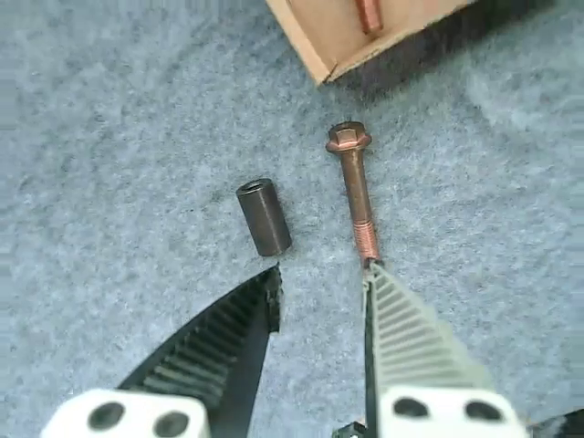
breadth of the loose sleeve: 1.7 cm.
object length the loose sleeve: 3.7 cm.
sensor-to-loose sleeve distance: 18.8 cm.
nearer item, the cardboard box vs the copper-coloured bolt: The cardboard box.
